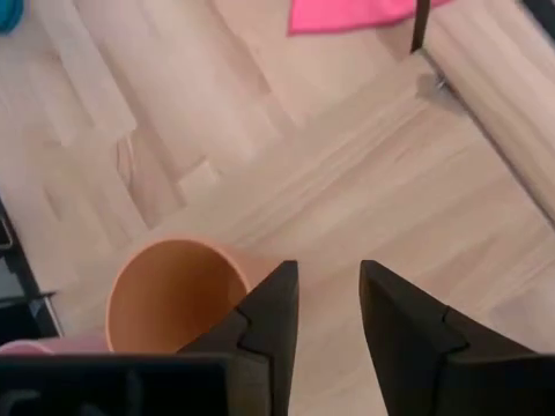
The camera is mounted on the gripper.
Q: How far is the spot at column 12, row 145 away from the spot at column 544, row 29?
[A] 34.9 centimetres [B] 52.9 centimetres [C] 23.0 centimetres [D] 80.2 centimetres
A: B
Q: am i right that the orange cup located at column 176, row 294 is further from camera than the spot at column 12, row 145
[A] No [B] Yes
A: A
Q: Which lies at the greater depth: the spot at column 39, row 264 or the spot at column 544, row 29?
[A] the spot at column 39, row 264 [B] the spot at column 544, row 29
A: A
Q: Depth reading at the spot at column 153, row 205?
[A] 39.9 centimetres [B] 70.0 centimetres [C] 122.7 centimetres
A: A
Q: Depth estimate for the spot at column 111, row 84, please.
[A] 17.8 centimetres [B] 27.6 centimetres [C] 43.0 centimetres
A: C
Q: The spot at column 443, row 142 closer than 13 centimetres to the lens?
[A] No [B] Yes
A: A
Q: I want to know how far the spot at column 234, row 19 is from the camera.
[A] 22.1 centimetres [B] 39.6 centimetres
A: B
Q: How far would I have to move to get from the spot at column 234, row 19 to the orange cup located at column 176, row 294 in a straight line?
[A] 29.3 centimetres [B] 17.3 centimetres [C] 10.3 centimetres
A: A
